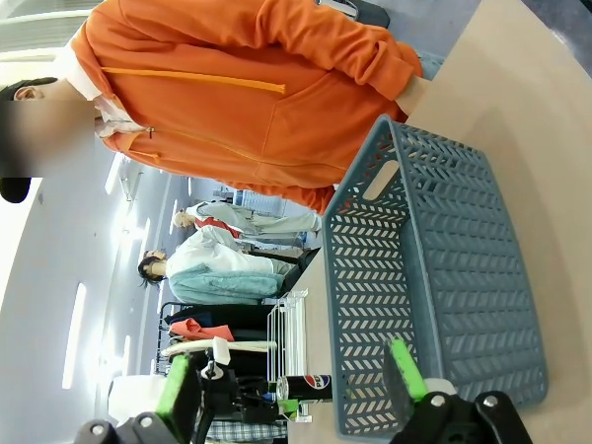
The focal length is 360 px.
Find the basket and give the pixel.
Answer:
(426, 285)

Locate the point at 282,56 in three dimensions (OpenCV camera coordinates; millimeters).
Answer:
(-22, -278, 563)

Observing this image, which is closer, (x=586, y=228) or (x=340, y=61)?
(x=586, y=228)

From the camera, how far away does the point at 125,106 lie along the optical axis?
57.6 centimetres

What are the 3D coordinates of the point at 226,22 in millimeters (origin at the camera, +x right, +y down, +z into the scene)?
(-105, -306, 487)

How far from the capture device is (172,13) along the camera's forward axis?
47.6 cm

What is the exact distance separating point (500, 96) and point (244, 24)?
1.249 feet

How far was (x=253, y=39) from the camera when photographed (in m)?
0.517

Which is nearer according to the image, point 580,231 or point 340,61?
point 580,231

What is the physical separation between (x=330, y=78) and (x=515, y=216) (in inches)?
14.95

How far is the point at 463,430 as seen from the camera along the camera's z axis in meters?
0.084

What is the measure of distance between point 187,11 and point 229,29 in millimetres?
74

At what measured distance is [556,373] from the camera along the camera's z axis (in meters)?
0.245

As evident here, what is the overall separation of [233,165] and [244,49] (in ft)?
0.764

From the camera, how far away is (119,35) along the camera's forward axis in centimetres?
49.4

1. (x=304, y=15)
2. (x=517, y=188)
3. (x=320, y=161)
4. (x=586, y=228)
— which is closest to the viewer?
(x=586, y=228)

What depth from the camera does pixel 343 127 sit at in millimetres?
626

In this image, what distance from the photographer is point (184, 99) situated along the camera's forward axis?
1.884ft
